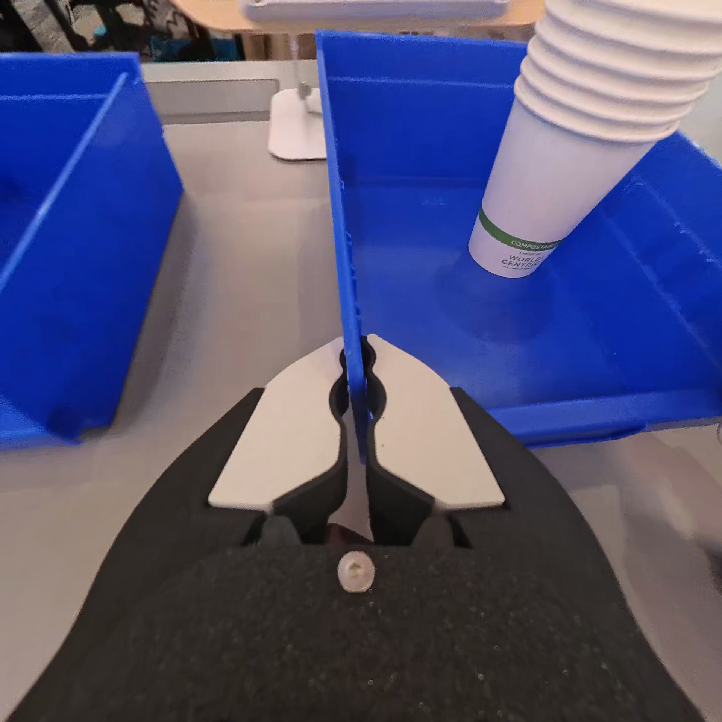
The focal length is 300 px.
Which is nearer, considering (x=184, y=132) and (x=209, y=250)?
(x=209, y=250)

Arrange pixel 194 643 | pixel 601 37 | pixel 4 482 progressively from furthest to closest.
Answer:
pixel 4 482
pixel 601 37
pixel 194 643

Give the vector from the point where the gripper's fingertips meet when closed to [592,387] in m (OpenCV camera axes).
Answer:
(0.161, 0.028, 0.065)

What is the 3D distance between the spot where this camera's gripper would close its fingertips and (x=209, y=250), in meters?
0.219

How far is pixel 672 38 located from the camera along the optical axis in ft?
0.400

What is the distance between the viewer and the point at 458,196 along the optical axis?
0.975 ft

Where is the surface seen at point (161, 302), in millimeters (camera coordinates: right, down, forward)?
(-168, -49, 255)

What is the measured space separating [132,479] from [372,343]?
0.185 m

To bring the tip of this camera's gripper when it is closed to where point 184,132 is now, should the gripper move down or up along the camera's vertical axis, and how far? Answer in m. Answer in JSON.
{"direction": "up", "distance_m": 0.275}

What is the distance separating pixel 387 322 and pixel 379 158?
0.175m

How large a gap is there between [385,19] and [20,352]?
338 mm

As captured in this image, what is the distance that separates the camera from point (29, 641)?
0.154 meters

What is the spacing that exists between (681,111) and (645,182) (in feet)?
0.172

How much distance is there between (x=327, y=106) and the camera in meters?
0.168

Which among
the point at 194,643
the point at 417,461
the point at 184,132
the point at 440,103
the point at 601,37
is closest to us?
the point at 194,643

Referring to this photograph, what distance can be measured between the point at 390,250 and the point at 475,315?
90 millimetres

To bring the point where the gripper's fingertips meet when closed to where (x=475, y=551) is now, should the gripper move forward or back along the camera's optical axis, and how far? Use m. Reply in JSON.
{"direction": "back", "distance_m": 0.089}

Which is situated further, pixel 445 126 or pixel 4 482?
pixel 445 126

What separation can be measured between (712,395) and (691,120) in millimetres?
491

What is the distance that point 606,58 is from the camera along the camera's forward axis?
0.431 ft

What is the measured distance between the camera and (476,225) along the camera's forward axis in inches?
9.61

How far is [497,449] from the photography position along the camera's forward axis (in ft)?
0.245

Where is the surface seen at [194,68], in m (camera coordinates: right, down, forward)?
(-0.251, -0.441, 0.457)

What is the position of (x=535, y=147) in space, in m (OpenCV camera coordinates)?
(0.099, -0.121, 0.172)

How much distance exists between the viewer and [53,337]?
15.5 centimetres

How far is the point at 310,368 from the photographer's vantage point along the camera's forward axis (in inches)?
4.07
